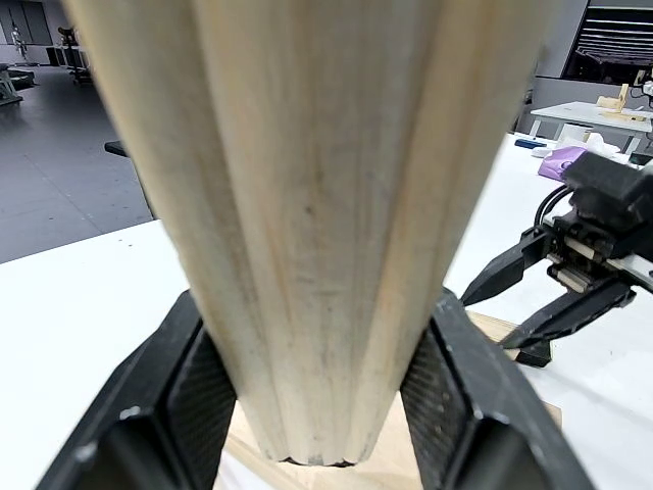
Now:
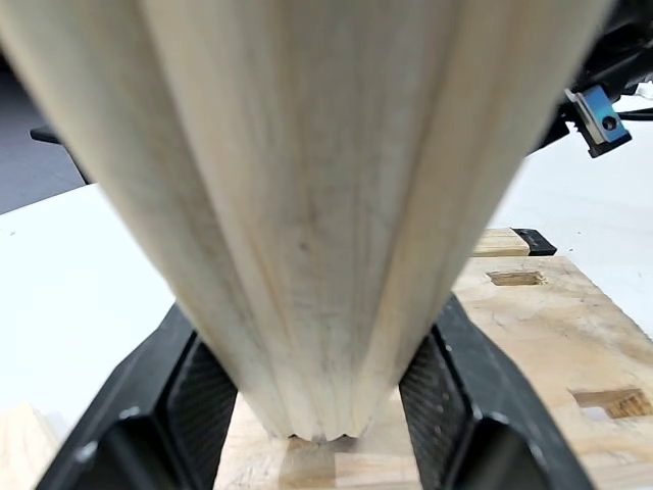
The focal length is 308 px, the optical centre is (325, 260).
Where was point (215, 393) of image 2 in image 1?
on the gripper
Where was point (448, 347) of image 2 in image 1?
on the gripper
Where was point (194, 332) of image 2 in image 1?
on the gripper
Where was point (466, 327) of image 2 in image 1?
on the gripper
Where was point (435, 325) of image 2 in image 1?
on the gripper
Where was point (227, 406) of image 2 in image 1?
on the gripper
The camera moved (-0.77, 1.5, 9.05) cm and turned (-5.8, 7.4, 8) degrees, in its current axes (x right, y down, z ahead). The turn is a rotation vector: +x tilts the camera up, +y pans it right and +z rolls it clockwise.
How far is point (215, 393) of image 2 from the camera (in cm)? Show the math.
Match in image 1: it moves with the camera, so can't triangulate
Depth ≈ 6.5 cm
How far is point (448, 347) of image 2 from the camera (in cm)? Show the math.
Match in image 1: it moves with the camera, so can't triangulate
Depth ≈ 5.8 cm
